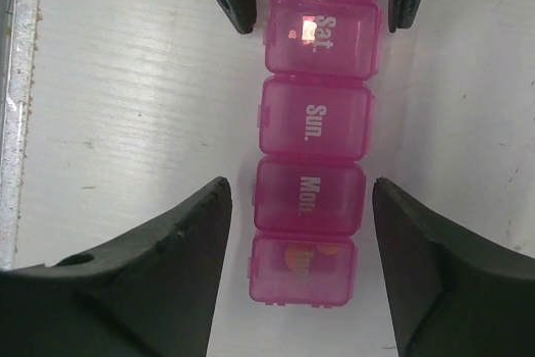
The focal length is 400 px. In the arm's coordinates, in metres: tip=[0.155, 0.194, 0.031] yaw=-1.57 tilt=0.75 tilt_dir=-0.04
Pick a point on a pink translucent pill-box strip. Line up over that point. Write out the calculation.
Pink translucent pill-box strip: at (306, 271)
Where the gripper would land: (302, 186)
Error right in the image ~ 0.002 m
Error up in the image ~ -0.031 m
Image right, in the arm's axes = (cos(yaw), sin(yaw)) = (cos(-1.57), sin(-1.57)) = (0.001, -1.000)
Image up, in the arm's axes = (-sin(yaw), cos(yaw)) = (1.000, 0.001)
Move = error right * image right + error up * image up = 0.002 * (0.001, -1.000) + (-0.031) * (1.000, 0.001) = (-0.031, -0.002) m
Target = tip + move = (0.155, 0.194) + (-0.031, -0.002) = (0.124, 0.192) m
Length of the move = sqrt((-0.031)**2 + (-0.002)**2) = 0.031 m
Lined up before moving (within 0.02 m)? 0.031 >= 0.02, so no
